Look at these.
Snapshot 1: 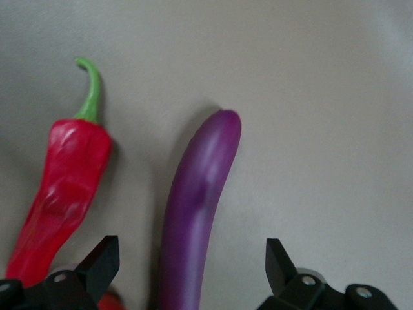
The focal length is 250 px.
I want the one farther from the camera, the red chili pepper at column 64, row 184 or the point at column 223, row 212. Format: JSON {"answer": "point at column 223, row 212"}
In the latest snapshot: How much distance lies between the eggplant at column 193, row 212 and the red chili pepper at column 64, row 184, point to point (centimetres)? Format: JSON {"answer_cm": 8.9}
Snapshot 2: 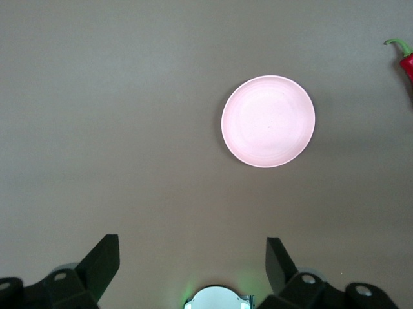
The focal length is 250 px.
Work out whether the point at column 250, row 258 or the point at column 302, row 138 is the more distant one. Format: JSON {"answer": "point at column 250, row 258"}
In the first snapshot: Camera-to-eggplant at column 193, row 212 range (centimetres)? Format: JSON {"answer_cm": 18.1}
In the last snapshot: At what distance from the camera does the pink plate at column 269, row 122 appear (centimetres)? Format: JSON {"answer_cm": 55.3}
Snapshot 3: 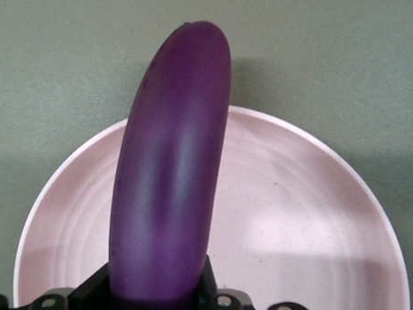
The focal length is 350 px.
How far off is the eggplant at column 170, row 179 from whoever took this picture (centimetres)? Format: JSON {"answer_cm": 11.0}
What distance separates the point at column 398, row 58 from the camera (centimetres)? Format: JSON {"answer_cm": 19.3}
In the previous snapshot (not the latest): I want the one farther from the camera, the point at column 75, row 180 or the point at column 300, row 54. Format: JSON {"answer": "point at column 75, row 180"}
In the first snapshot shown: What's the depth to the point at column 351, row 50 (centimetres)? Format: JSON {"answer_cm": 23.8}
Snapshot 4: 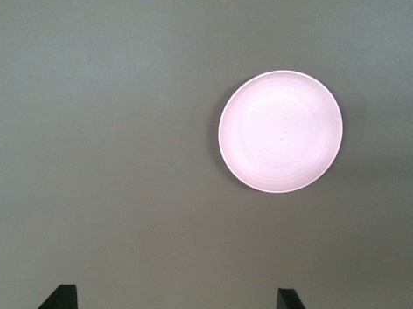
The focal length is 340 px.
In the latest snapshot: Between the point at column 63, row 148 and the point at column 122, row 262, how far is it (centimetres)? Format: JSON {"answer_cm": 24.1}
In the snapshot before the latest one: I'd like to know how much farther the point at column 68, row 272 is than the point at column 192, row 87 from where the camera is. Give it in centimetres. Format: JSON {"answer_cm": 7.5}
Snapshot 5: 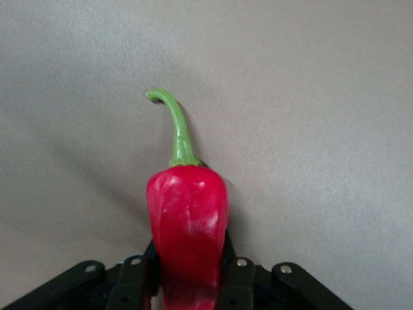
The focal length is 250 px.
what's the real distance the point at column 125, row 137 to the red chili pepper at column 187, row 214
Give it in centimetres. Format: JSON {"answer_cm": 6.4}
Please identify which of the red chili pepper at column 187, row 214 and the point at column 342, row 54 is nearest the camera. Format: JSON {"answer": "red chili pepper at column 187, row 214"}
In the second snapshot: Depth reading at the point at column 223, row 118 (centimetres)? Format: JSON {"answer_cm": 53.2}
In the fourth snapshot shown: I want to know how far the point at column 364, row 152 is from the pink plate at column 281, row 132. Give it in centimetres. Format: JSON {"answer_cm": 14.7}
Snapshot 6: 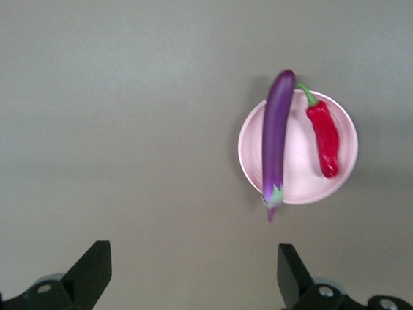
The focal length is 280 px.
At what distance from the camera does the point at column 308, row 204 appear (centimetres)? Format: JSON {"answer_cm": 52.7}
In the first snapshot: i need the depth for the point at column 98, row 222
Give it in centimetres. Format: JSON {"answer_cm": 20.3}
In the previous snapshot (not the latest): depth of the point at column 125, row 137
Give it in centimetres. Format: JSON {"answer_cm": 14.9}
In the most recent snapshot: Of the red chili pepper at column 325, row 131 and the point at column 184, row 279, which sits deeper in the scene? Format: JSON {"answer": "point at column 184, row 279"}
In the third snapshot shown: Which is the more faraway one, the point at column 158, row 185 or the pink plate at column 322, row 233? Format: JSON {"answer": "pink plate at column 322, row 233"}
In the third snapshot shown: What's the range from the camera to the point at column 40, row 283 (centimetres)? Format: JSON {"answer_cm": 18.2}
